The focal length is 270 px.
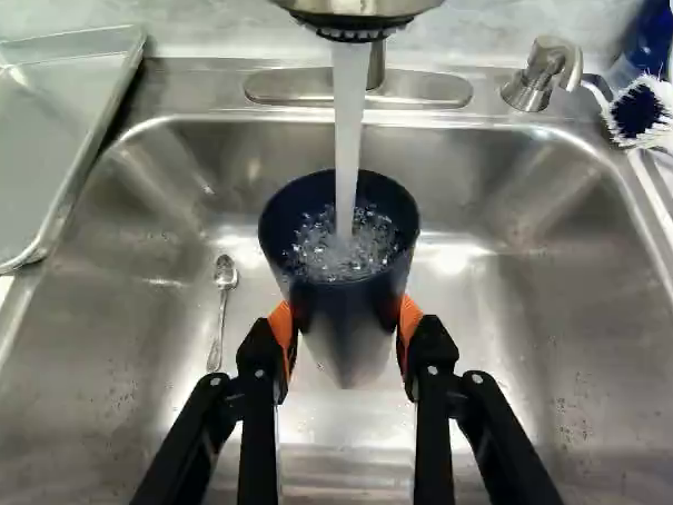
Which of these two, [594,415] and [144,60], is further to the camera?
[144,60]

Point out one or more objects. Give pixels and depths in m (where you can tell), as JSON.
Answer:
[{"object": "sink", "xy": [533, 258], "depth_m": 0.370}, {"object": "white-bristled brush", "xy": [643, 112], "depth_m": 0.245}, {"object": "dark cup", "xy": [345, 315]}, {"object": "small curved spout", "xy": [545, 75], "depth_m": 0.271}, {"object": "metal tray", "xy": [56, 119], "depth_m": 0.305}]

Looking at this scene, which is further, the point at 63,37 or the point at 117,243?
the point at 63,37

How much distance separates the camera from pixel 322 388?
0.374m

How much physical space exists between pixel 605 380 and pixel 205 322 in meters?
0.499

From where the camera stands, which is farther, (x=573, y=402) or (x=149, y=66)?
(x=149, y=66)

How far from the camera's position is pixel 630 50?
0.305 metres

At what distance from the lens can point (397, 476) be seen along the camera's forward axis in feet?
1.023

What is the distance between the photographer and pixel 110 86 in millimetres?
316

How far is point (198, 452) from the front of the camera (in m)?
0.097

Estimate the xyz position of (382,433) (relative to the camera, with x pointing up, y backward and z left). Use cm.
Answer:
(-24.1, -34.5, -6.0)

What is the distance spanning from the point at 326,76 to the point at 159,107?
19.2 centimetres

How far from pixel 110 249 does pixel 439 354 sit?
1.075ft

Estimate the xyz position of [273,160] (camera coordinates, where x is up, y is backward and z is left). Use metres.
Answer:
(0.118, -0.348, 0.082)

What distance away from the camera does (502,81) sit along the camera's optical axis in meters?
0.317

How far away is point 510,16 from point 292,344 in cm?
42.6

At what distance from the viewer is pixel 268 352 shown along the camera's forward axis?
13.1 centimetres

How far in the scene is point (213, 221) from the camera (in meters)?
0.428
